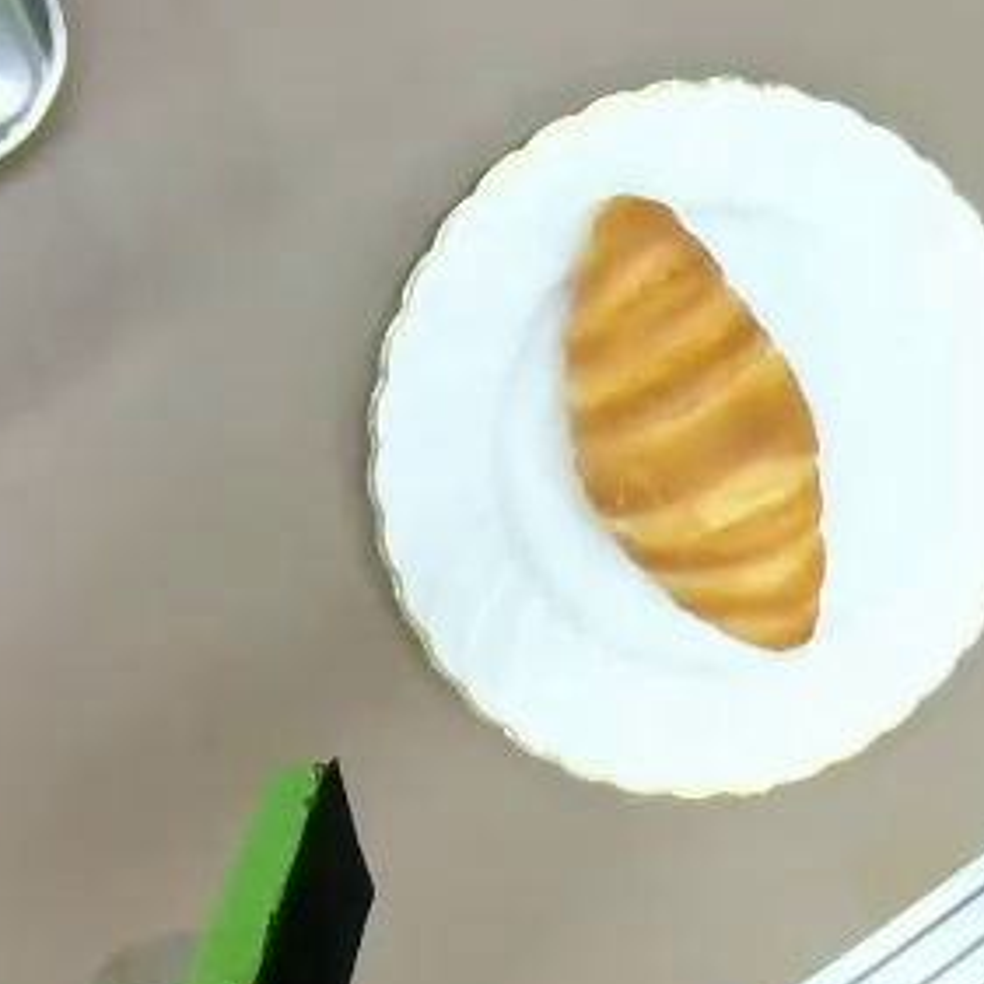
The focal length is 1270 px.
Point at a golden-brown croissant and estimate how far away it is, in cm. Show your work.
Position in the image: (695, 425)
Opposite edges: (678, 218), (703, 620)
Apparent size = sqrt((703 - 678)**2 + (620 - 218)**2) = 403 px
Physical size ~ 12.0 cm
Depth = focal length * physical size / apparent size = 1270 * 12.0 / 403 = 37.8 cm
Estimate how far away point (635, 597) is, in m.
0.389
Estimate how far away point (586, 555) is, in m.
0.383
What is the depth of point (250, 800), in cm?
36.9
